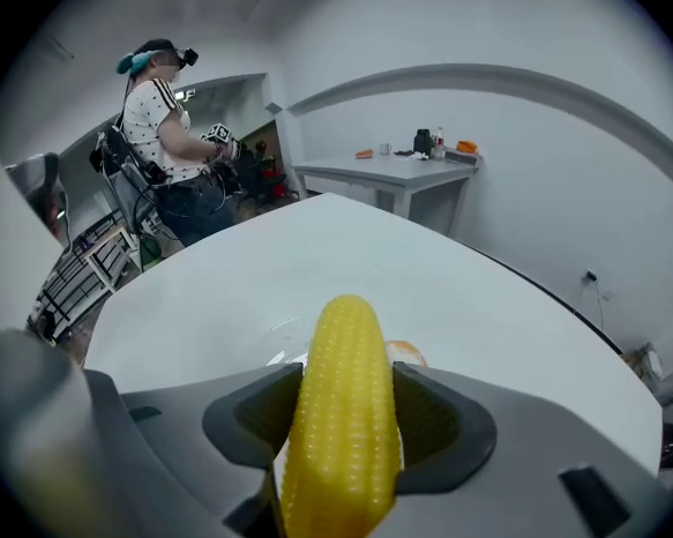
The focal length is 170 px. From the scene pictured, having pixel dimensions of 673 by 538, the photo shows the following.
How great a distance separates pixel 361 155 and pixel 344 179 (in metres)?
0.46

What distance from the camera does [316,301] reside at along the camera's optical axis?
19.7 centimetres

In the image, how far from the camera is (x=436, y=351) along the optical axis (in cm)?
13.6

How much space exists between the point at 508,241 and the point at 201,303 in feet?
5.79

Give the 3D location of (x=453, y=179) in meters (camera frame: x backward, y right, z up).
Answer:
(-0.827, 0.662, 0.525)

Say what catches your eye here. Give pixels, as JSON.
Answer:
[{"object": "corn cob", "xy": [343, 419]}]

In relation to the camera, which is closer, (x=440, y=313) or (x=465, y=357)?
(x=465, y=357)

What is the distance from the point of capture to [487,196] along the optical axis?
1019 millimetres

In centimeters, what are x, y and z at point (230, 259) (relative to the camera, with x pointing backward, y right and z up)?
(-28.7, -18.8, 1.8)

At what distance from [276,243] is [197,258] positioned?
0.18 metres

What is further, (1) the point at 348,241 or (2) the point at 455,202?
(2) the point at 455,202

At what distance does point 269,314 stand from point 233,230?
0.28m

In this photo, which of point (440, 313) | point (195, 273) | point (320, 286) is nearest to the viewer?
point (440, 313)

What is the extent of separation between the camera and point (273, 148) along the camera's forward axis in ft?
9.83

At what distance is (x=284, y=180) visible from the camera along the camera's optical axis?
288.3 centimetres

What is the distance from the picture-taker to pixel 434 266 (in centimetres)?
22.1

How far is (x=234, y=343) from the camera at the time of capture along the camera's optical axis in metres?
0.17

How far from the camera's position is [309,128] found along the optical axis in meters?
2.17
